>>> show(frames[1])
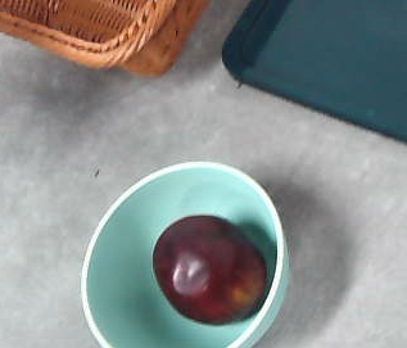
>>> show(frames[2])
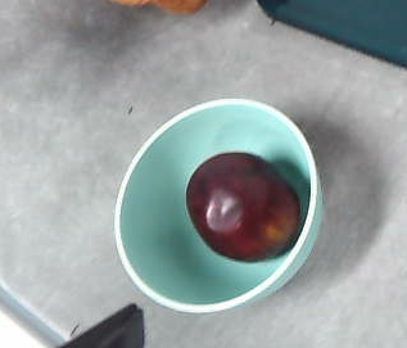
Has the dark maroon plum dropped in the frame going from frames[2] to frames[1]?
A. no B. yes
B.
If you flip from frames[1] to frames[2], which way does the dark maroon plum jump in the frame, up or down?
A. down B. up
B.
